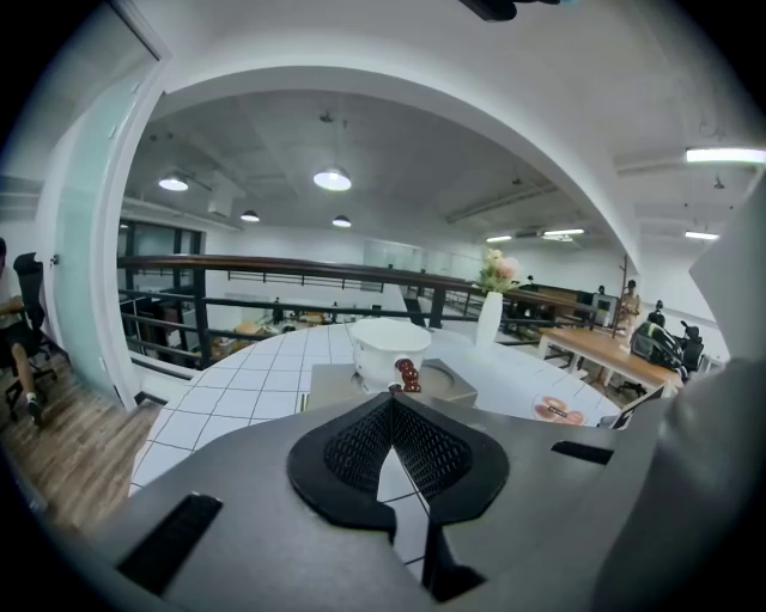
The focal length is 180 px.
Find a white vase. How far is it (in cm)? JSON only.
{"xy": [491, 316], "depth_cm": 58.7}
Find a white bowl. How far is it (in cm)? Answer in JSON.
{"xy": [381, 341], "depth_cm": 20.0}
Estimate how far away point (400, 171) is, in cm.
325.8
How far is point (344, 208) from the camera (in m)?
4.437
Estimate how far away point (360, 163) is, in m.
3.028
